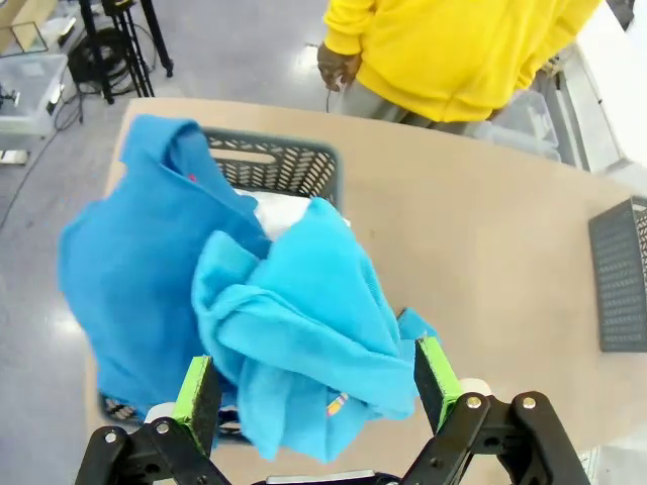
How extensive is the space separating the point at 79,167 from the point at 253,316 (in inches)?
58.02

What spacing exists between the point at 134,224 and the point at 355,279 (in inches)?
6.15

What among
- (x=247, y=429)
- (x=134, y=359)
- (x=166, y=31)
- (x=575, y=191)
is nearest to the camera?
(x=134, y=359)

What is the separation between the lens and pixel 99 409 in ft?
0.870

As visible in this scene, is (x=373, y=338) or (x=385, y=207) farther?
(x=385, y=207)

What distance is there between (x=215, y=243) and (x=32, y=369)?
4.646ft

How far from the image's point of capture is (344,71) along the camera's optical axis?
710 millimetres

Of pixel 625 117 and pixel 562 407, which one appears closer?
pixel 562 407

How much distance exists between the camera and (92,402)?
367 mm

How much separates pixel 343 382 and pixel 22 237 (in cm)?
154.2

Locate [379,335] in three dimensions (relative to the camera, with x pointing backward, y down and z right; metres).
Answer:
(-0.271, 0.069, 0.043)

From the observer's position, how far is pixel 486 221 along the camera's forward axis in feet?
1.814

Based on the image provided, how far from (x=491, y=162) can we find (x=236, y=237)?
49.6 cm

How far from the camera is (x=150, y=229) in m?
0.229

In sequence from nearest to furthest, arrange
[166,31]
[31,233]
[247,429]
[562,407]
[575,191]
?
[247,429] < [562,407] < [575,191] < [31,233] < [166,31]

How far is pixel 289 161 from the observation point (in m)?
0.407

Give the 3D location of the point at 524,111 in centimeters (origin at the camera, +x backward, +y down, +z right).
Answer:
(-184.0, -79.0, 118.9)

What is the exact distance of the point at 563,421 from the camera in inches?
19.78

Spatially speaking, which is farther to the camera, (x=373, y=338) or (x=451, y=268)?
(x=451, y=268)

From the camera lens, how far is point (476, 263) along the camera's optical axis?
1.738ft

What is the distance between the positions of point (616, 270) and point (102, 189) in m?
1.639

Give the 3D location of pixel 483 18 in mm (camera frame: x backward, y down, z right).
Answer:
(-481, -374, 265)

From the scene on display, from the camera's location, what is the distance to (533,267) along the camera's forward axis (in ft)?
1.821
